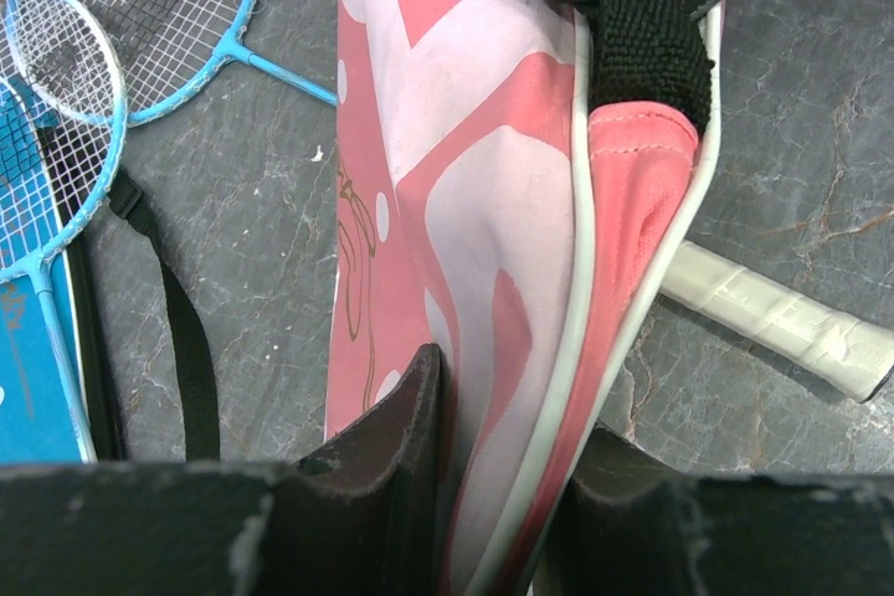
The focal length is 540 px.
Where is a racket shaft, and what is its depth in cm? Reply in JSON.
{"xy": [843, 348], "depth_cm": 20.8}
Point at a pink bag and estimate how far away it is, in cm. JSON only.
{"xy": [518, 199], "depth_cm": 8.5}
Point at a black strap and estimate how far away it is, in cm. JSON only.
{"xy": [129, 205], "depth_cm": 34.6}
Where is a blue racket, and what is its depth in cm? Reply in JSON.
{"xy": [42, 49], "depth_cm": 38.8}
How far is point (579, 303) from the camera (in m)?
0.07
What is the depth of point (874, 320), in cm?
23.2
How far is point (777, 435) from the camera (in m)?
0.23
